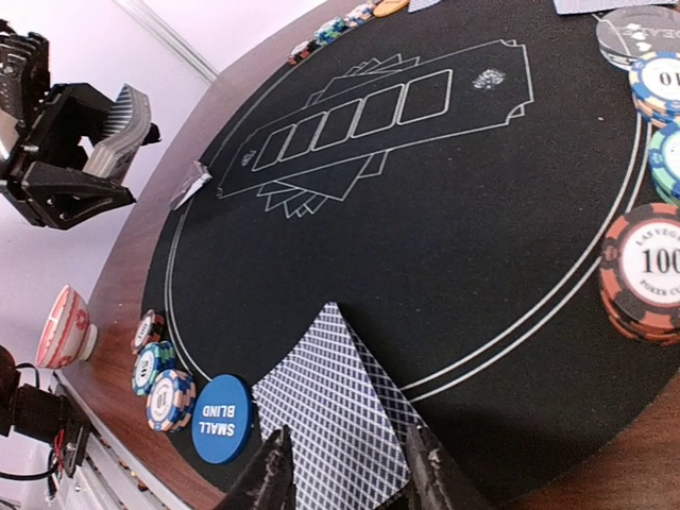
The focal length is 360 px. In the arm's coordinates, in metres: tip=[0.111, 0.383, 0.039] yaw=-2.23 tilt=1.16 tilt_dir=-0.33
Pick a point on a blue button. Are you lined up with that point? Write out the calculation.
Blue button: pixel (223, 413)
Going straight down, the gripper lands at: (387, 449)
Error right in the image ≈ -0.096 m
Error up in the image ≈ 0.022 m
Image right, in the arm's axes = (cos(yaw), sin(yaw)) = (cos(-2.23), sin(-2.23)) = (-0.612, -0.790)
Image up, in the arm's axes = (-sin(yaw), cos(yaw)) = (0.790, -0.612)
Move = error right · image right + error up · image up = -0.096 · (-0.612, -0.790) + 0.022 · (0.790, -0.612) = (0.076, 0.062) m
New position = tip + move = (0.111, 0.383) + (0.076, 0.062) = (0.187, 0.445) m
Length of the move = √(0.076² + 0.062²) = 0.098 m
Lined up (within 0.02 m)? 0.098 ≥ 0.02, so no
